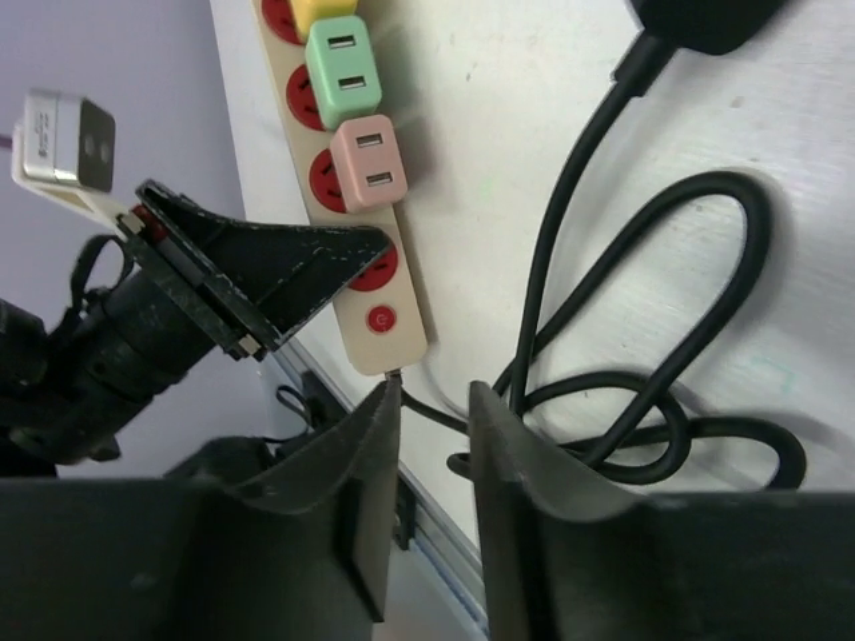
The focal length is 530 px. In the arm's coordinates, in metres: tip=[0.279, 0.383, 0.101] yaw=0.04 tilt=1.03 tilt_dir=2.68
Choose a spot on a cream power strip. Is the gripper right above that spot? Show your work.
Cream power strip: pixel (378, 313)
Spot straight below the gripper: (635, 317)
Error right in the image ≈ -0.140 m
Error up in the image ≈ -0.041 m
Image right, in the arm's axes = (cos(yaw), sin(yaw)) = (cos(0.04), sin(0.04)) = (0.999, 0.040)
Image up, in the arm's axes = (-sin(yaw), cos(yaw)) = (-0.040, 0.999)
Move = error right × image right + error up × image up = -0.140 × (0.999, 0.040) + (-0.041) × (-0.040, 0.999) = (-0.138, -0.047) m
New position = tip + move = (0.279, 0.383) + (-0.138, -0.047) = (0.141, 0.336) m
Distance to move = √((-0.138)² + (-0.047)²) = 0.146 m
Lined up (within 0.02 m)? 0.146 ≥ 0.02, so no
